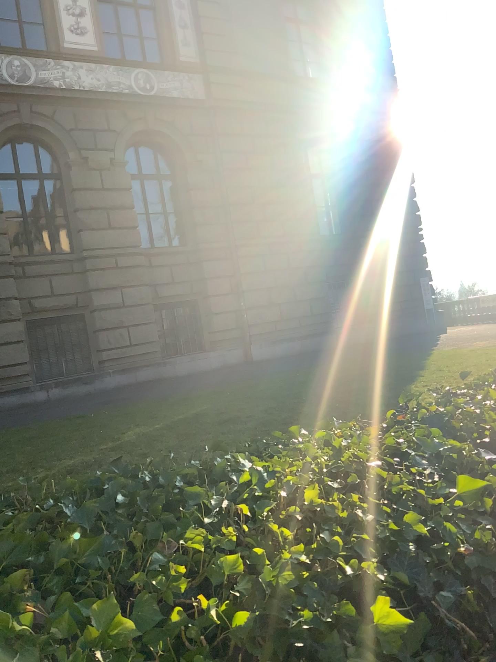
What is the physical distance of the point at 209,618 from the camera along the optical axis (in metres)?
0.77

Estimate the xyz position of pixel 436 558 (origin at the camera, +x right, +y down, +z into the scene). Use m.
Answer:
(0.32, 0.40, 0.93)

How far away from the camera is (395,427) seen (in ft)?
5.07

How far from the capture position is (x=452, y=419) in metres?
1.56

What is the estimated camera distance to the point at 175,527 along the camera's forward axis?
95 centimetres

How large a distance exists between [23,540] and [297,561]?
0.47 meters

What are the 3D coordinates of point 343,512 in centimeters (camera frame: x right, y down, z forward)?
(18, 35, 102)

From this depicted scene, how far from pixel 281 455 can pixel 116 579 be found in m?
0.53

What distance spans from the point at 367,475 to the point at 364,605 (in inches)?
13.5

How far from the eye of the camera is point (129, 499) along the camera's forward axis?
1.04 m

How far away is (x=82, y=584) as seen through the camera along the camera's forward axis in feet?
2.72

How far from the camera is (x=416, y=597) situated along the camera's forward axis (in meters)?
0.85

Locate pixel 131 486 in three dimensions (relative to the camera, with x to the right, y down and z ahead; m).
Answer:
(-0.23, 0.33, 1.10)

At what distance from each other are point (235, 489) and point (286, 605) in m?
0.31

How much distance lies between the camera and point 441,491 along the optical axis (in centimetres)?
110

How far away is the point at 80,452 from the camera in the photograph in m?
4.73
